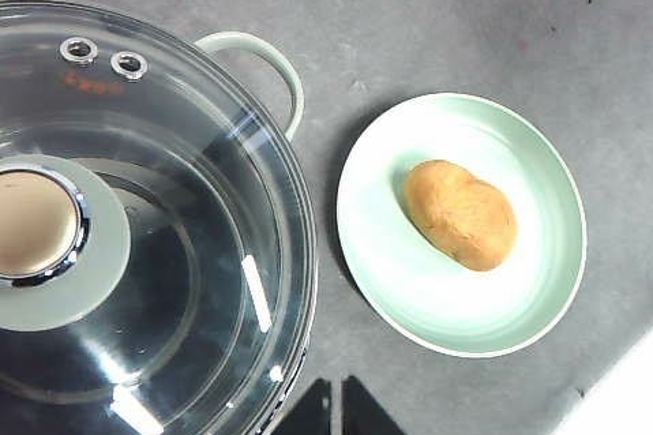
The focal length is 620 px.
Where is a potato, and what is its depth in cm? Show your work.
Position in the image: (461, 213)
Opposite edges: (408, 178), (510, 247)
Span in pixels = √((510 - 408)² + (247 - 178)²) = 123 px
True span ≈ 9.2 cm
Distance from the camera = focal length × true span / span in pixels = 620 × 9.2 / 123 = 46.4 cm
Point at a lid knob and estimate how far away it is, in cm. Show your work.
Position in the image: (19, 218)
Opposite edges: (19, 171), (19, 276)
Span in pixels = 276 - 171 = 105 px
True span ≈ 3.9 cm
Distance from the camera = focal length × true span / span in pixels = 620 × 3.9 / 105 = 23.0 cm
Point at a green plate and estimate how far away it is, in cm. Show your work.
Position in the image: (458, 311)
Opposite edges: (429, 96), (494, 355)
Span in pixels = √((494 - 429)² + (355 - 96)²) = 267 px
True span ≈ 20.4 cm
Distance from the camera = focal length × true span / span in pixels = 620 × 20.4 / 267 = 47.4 cm
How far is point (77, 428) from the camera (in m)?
0.340
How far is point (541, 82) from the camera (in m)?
0.545
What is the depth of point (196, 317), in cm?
38.4
